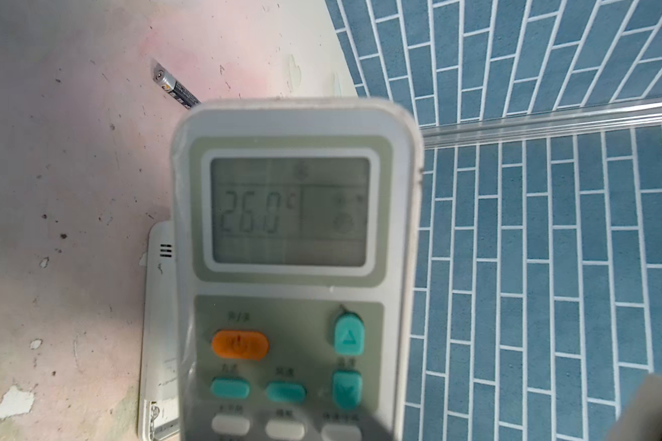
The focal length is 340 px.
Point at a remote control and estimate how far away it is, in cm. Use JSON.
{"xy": [293, 299], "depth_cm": 6.8}
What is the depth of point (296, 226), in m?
0.065
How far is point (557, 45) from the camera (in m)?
0.517
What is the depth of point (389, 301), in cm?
6.7
